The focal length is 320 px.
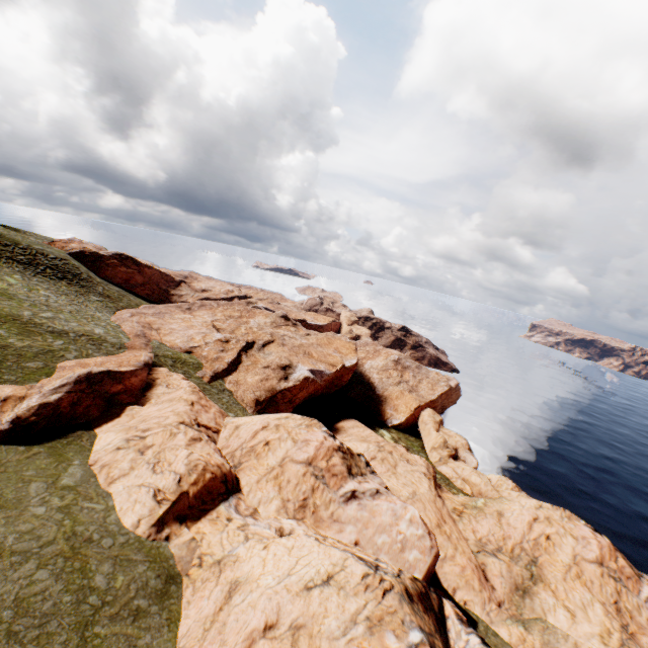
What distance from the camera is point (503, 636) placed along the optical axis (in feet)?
68.5

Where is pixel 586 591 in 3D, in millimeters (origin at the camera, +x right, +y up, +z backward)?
(20109, -20496, -24797)

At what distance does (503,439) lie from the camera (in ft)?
209

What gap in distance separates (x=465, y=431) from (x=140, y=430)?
58.8 meters

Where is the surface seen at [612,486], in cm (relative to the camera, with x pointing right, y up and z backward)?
(4979, -2809, -5600)

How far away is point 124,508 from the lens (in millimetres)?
17219

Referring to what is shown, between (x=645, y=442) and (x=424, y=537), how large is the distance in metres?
94.0

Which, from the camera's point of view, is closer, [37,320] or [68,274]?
[37,320]

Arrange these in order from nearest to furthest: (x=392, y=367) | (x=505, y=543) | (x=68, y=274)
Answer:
(x=505, y=543)
(x=68, y=274)
(x=392, y=367)

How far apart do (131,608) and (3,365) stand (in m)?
21.7

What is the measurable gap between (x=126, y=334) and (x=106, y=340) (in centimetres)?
402

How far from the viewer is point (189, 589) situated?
14664 mm

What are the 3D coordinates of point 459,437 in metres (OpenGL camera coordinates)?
(21.68, -18.27, -51.97)

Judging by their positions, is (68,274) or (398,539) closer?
(398,539)

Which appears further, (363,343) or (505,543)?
(363,343)

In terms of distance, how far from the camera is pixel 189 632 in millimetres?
12938

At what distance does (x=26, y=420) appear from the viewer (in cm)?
1998

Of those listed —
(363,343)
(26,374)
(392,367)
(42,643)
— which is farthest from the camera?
(363,343)

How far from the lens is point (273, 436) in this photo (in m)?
25.8

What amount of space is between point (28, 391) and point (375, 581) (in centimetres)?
2471

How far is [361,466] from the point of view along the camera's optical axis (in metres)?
26.4

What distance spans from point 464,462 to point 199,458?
42003 mm

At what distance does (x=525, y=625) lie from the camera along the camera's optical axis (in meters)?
21.1
